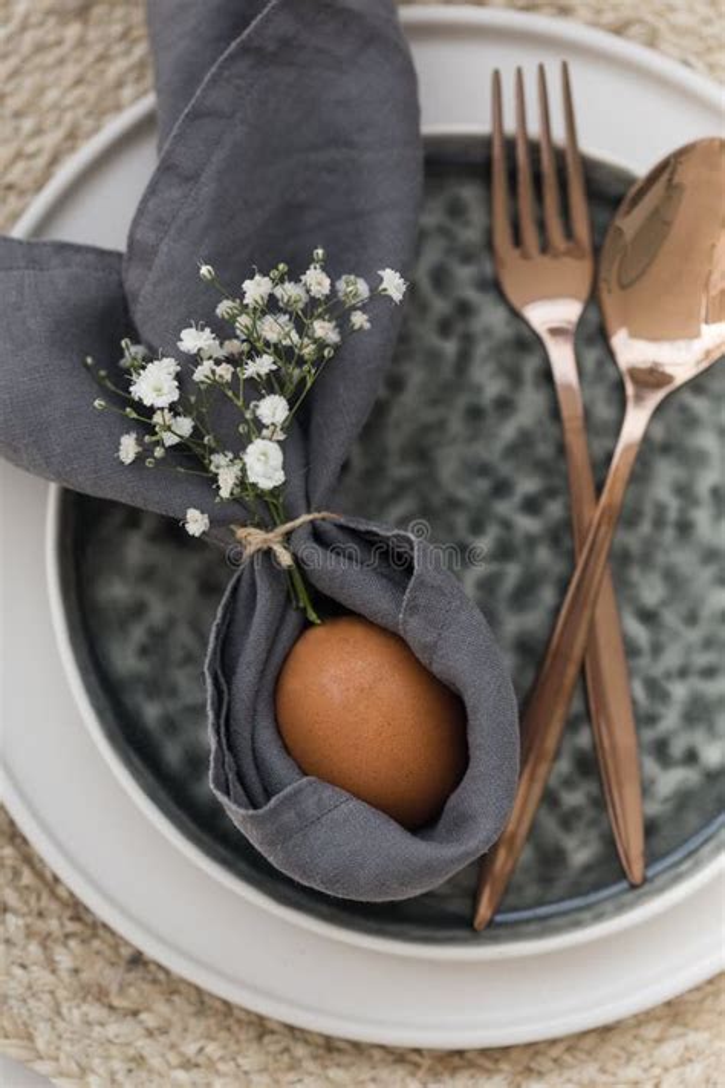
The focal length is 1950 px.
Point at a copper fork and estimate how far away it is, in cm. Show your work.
Location: (552, 320)
Opposite edges: (522, 75), (638, 883)
Span in pixels = √((638 - 522)² + (883 - 75)²) = 816 px
Physical span ≈ 20.7 cm
Distance from the camera = focal length × physical span / span in pixels = 1950 × 20.7 / 816 = 49.5 cm
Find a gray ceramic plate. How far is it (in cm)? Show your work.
Location: (519, 527)
Opposite edges: (182, 827), (715, 368)
Span in pixels = √((715 - 182)² + (827 - 368)²) = 703 px
Physical span ≈ 17.8 cm
Distance from the camera = focal length × physical span / span in pixels = 1950 × 17.8 / 703 = 49.4 cm
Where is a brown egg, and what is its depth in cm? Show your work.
Location: (372, 719)
Opposite edges: (299, 638), (445, 799)
Span in pixels = √((445 - 299)² + (799 - 638)²) = 217 px
Physical span ≈ 4.9 cm
Distance from the camera = focal length × physical span / span in pixels = 1950 × 4.9 / 217 = 44.0 cm
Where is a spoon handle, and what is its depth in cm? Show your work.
Location: (560, 664)
Opposite edges: (482, 926), (643, 398)
Span in pixels = √((643 - 482)² + (926 - 398)²) = 552 px
Physical span ≈ 13.6 cm
Distance from the camera = focal length × physical span / span in pixels = 1950 × 13.6 / 552 = 48.0 cm
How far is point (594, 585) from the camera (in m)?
0.482
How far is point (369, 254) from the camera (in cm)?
47.0
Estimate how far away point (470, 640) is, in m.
0.439
